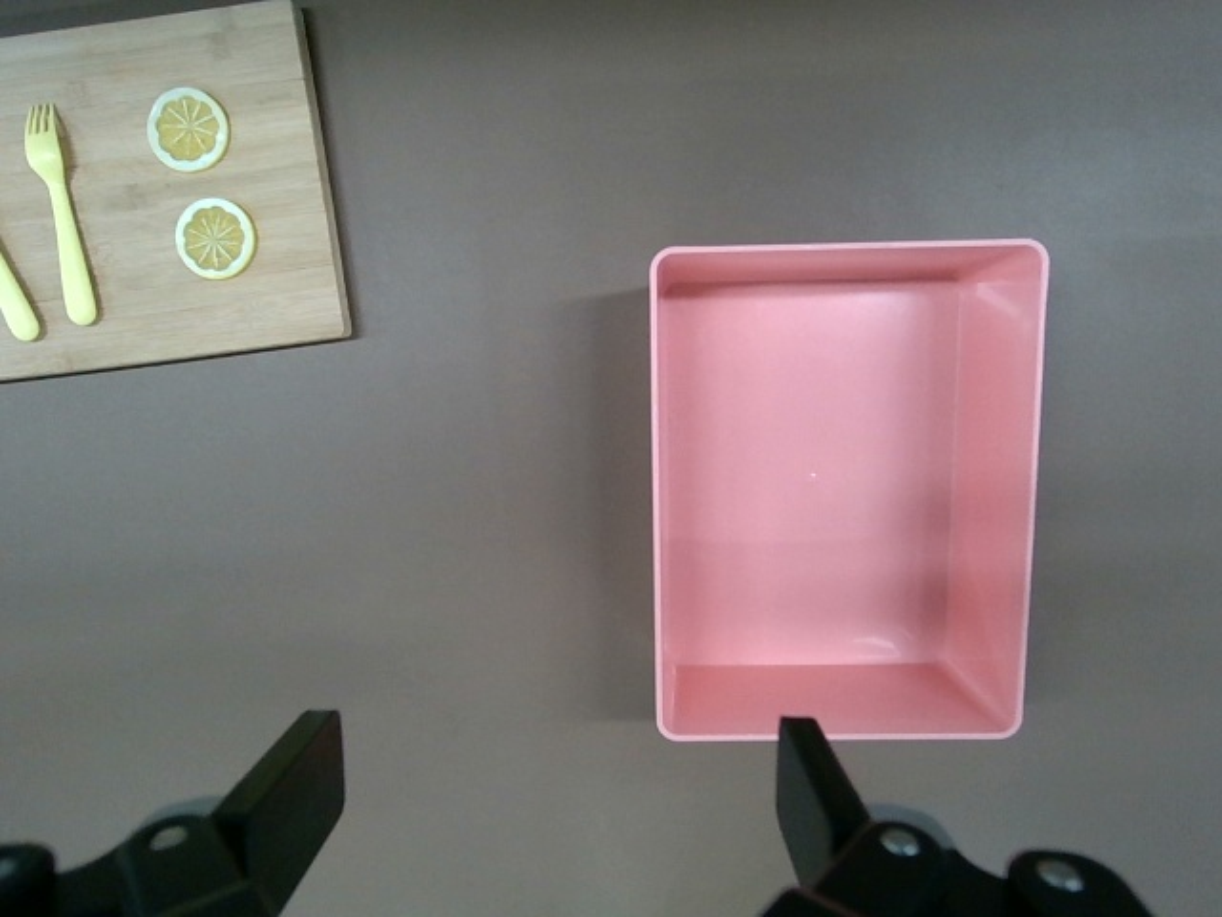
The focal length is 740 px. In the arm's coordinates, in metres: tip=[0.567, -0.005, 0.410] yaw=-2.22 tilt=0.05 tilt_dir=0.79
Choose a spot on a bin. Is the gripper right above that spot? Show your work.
Bin: at (657, 480)
Spot straight below the gripper: (625, 481)
Offset right in the picture ≈ 0.024 m
Offset up in the picture ≈ 0.015 m
Picture right, in the arm's axes = (cos(yaw), sin(yaw)) = (cos(-2.22), sin(-2.22)) = (-0.605, -0.797)
Picture up, in the arm's axes = (-sin(yaw), cos(yaw)) = (0.797, -0.605)
Move = offset right × picture right + offset up × picture up = 0.024 × (-0.605, -0.797) + 0.015 × (0.797, -0.605) = (-0.003, -0.028) m
New position = tip + move = (0.567, -0.005) + (-0.003, -0.028) = (0.564, -0.033) m
Length of the move = √((-0.003)² + (-0.028)²) = 0.028 m
Lined up (within 0.02 m)? 0.028 ≥ 0.02, so no
